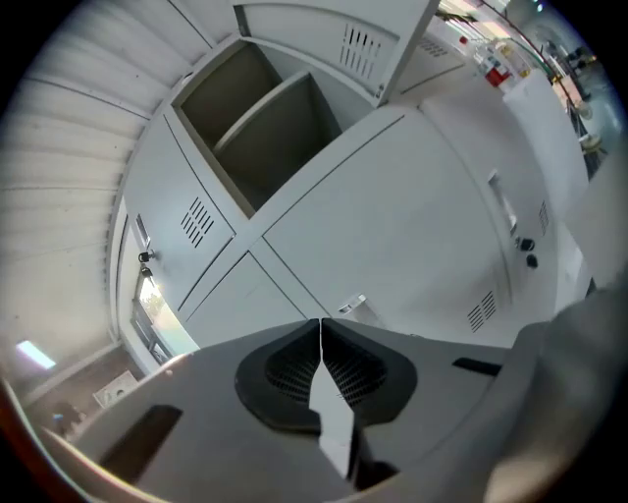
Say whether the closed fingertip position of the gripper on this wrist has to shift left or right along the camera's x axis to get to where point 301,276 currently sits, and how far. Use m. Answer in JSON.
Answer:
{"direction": "left", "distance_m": 0.027}

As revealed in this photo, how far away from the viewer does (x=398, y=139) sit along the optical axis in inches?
5.98

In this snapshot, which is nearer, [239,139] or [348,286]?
[348,286]

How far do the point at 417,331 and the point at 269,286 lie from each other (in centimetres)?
23.1

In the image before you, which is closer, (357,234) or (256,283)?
(357,234)

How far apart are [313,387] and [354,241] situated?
27.5cm

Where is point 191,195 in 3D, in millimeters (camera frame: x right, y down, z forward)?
(-210, -92, 200)

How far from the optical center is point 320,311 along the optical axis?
19.5 cm

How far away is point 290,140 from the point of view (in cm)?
35.5

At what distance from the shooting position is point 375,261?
0.177m

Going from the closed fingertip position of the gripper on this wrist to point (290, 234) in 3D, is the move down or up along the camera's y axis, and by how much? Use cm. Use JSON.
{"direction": "up", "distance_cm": 7.2}

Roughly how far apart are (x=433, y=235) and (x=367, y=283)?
108 millimetres

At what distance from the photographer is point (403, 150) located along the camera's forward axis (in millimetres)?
153

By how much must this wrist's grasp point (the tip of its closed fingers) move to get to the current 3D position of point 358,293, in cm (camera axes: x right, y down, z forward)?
(4.7, 0.4, 7.5)

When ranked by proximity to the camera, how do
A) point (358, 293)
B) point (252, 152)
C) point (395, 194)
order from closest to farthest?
point (395, 194) < point (358, 293) < point (252, 152)

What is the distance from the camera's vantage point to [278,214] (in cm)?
18.5

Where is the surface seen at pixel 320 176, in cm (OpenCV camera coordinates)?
(0.5, -9.0, 17.2)

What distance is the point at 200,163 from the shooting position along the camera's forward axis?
0.191 metres

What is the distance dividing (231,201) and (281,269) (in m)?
0.122

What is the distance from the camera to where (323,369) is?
0.207m

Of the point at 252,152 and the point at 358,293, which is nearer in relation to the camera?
the point at 358,293

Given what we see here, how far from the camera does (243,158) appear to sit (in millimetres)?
302

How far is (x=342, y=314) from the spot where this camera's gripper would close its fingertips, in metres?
0.094

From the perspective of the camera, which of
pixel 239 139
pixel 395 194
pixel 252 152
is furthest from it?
pixel 252 152

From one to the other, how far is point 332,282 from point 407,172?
17.1 centimetres

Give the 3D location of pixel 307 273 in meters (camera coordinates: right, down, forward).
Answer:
(-0.011, 0.032, 0.190)

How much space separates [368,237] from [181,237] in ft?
1.018
